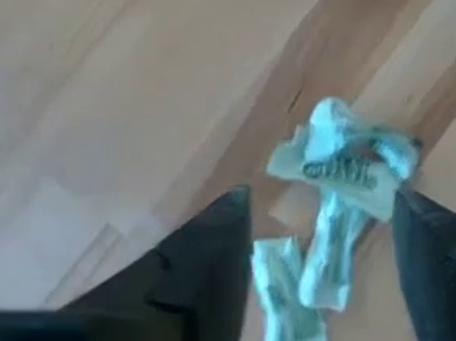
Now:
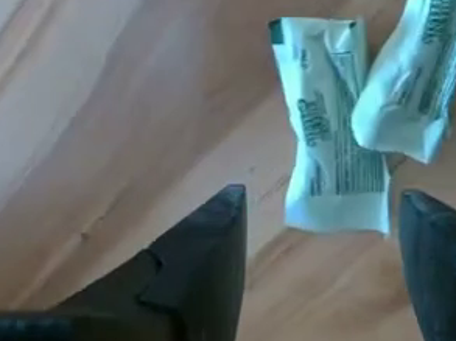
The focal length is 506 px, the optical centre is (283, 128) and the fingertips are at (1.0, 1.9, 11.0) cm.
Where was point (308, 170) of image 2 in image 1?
[277, 329]
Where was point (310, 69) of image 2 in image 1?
[271, 267]
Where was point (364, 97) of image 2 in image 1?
[304, 277]
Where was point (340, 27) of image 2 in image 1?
[285, 242]
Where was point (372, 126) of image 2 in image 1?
[311, 292]
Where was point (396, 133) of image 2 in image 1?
[323, 295]
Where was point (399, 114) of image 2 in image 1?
[324, 284]
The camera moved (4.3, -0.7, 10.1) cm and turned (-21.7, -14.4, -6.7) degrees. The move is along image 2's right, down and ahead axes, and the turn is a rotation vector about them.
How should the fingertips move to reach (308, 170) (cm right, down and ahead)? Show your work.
Same point in image 1: (277, 329)
Lens distortion: small
Without the rotation = (277, 329) rotated by (21.7, 14.4, 6.7) degrees = (392, 135)
Parallax in x = 392 - 308 = 84 px
Pixels from centre = 392 - 283 = 109 px
Depth = (focal length · move right - pixels from centre · move ahead) / parallax = (506 · 4.3 - 109 · 10.1) / 84 = (2175.8 - 1100.9) / 84 = 1074.9 / 84 = 12.8 cm
Right of the camera = (x - centre x) · depth / focal length = (308 - 283) · 12.8 / 506 = 0.6 cm
Down from the camera = (y - centre y) · depth / focal length = (170 - 128) · 12.8 / 506 = 1.1 cm
Offset = (right, down, depth) - fingertips = (0.6, 1.1, 12.8) - (1.0, 1.9, 11.0) = (-0.4, -0.8, 1.8) cm
Between the fingers? no
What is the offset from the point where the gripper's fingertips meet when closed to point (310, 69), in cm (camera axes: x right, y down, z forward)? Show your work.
Same point in image 1: (271, 267)
Lens distortion: small
Without the rotation = (271, 267) rotated by (21.7, 14.4, 6.7) degrees = (395, 77)
Parallax in x = 395 - 310 = 85 px
Pixels from centre = 395 - 283 = 112 px
Depth = (focal length · move right - pixels from centre · move ahead) / parallax = (506 · 4.3 - 112 · 10.1) / 85 = (2175.8 - 1131.2) / 85 = 1044.6 / 85 = 12.3 cm
Right of the camera = (x - centre x) · depth / focal length = (310 - 283) · 12.3 / 506 = 0.7 cm
Down from the camera = (y - centre y) · depth / focal length = (69 - 128) · 12.3 / 506 = -1.4 cm
Offset = (right, down, depth) - fingertips = (0.7, -1.4, 12.3) - (1.0, 1.9, 11.0) = (-0.3, -3.3, 1.3) cm
Between the fingers? no
